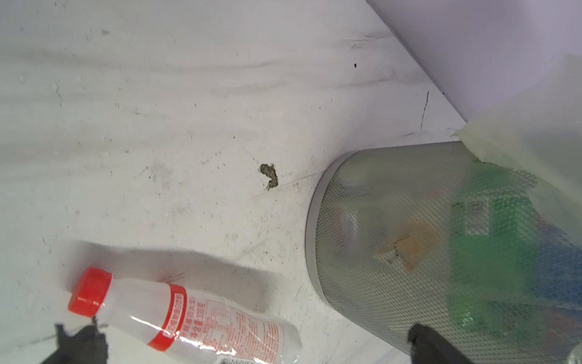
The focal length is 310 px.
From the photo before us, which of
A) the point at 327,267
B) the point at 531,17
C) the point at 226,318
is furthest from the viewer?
the point at 531,17

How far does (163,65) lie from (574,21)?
0.52 m

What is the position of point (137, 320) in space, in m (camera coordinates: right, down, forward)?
(-0.111, 0.093, 0.215)

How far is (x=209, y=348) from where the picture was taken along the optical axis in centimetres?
23.8

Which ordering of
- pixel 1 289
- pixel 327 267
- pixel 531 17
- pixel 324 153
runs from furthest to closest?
pixel 531 17, pixel 324 153, pixel 327 267, pixel 1 289

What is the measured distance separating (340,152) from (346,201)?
80 mm

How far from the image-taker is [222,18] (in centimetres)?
28.5

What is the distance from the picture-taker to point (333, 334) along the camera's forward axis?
1.423ft

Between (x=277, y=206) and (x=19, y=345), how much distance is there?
0.787 feet

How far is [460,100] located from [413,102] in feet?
0.58

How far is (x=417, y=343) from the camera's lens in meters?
0.10

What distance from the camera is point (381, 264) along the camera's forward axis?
1.041 ft

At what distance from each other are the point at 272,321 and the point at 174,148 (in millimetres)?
173

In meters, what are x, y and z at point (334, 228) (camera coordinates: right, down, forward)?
(0.047, 0.048, 0.357)

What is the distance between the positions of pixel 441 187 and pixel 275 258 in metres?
0.18

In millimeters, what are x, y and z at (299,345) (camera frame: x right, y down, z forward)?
(6, 143, 297)

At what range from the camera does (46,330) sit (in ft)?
0.68

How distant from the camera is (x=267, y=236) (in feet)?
1.12

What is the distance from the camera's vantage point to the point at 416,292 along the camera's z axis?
0.949 feet

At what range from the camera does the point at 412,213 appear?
1.043 ft

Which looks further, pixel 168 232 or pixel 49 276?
pixel 168 232

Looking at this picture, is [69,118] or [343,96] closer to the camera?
[69,118]
